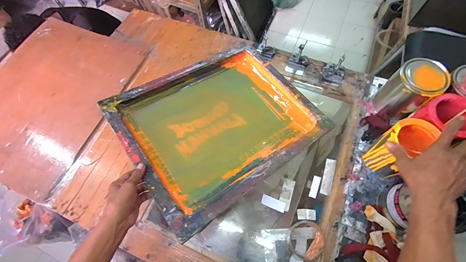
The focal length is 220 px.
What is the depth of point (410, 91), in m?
0.559
